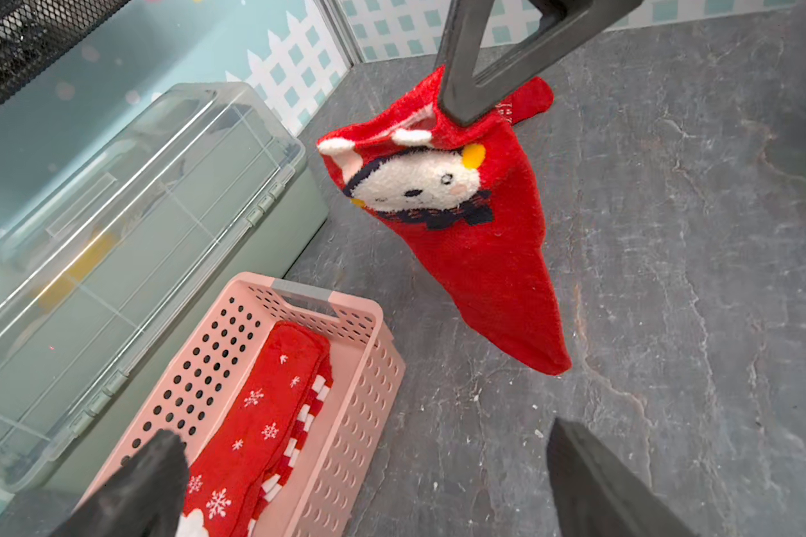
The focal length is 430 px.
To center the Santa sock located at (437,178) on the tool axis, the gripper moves 1.3 in right and 0.6 in up.
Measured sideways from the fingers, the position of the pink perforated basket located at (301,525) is 1.7 in left.
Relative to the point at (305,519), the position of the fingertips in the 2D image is higher.
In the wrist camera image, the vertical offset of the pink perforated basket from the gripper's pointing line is 8.8 in down.
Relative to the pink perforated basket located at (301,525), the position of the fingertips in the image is higher.
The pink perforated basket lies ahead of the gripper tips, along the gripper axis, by 4.3 in.
